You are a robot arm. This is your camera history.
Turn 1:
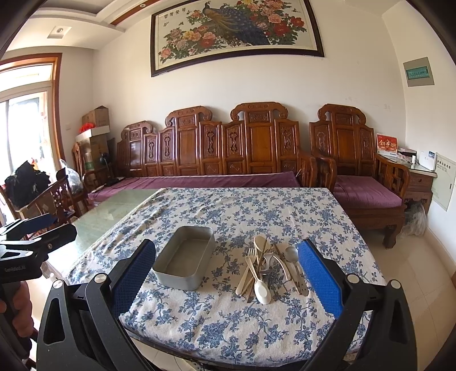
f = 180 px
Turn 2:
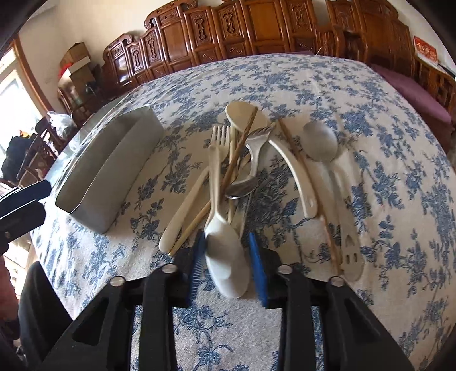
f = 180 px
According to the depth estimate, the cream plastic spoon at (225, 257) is 11.2 centimeters from the camera.
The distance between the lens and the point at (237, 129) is 19.3 centimeters.
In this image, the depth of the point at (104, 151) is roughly 26.7 centimeters.
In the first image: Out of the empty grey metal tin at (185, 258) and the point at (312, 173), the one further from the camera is the point at (312, 173).
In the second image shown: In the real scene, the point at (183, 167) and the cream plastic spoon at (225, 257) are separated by 13.0 centimeters, point to point.
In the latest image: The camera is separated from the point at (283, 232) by 13.2 centimeters.
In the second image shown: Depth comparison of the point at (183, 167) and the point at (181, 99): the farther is the point at (181, 99).
